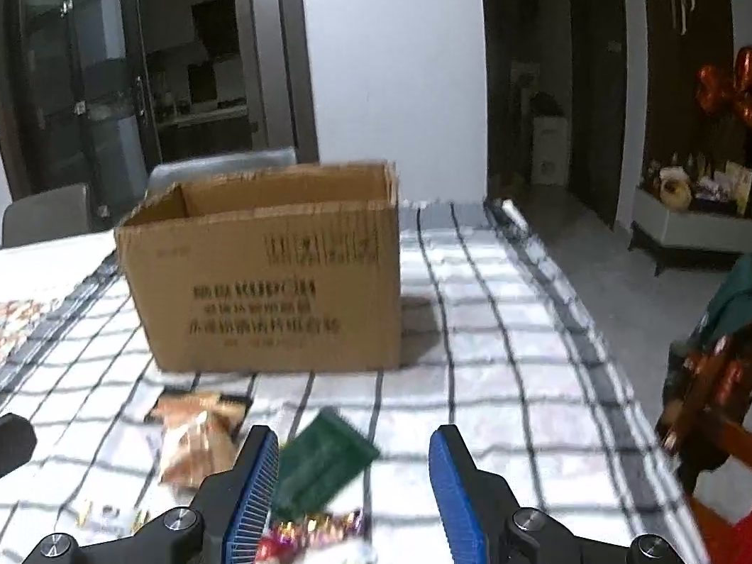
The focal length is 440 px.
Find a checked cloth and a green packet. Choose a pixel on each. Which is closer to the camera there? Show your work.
Checked cloth: at (506, 356), depth ≈ 38.1 cm
Green packet: at (329, 452), depth ≈ 28.8 cm
Comparison: 28.8 < 38.1
Closer: green packet
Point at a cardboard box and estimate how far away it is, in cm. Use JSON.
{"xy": [274, 269], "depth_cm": 32.5}
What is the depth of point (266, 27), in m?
1.355
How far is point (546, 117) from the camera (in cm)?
297.1
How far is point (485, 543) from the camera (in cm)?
7.4
